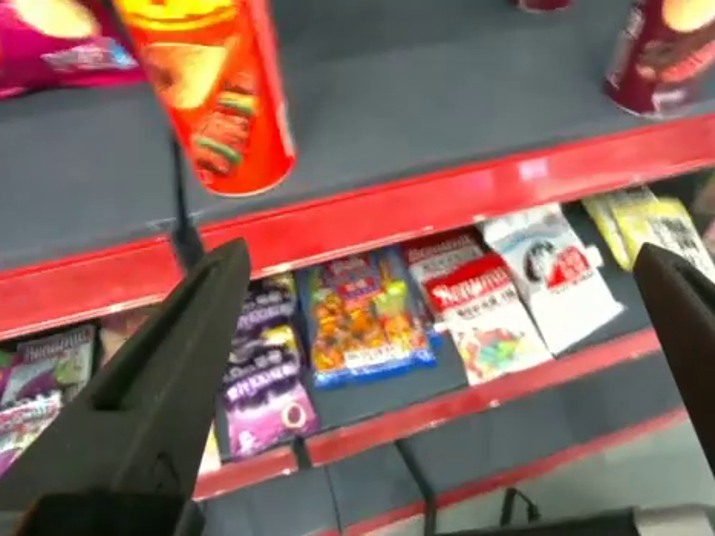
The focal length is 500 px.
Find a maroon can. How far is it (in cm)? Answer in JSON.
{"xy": [679, 29], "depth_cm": 28.2}
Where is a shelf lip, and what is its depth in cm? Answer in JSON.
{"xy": [352, 221], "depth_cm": 31.4}
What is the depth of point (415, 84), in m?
0.37
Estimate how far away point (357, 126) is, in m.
0.34
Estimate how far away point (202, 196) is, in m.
0.31
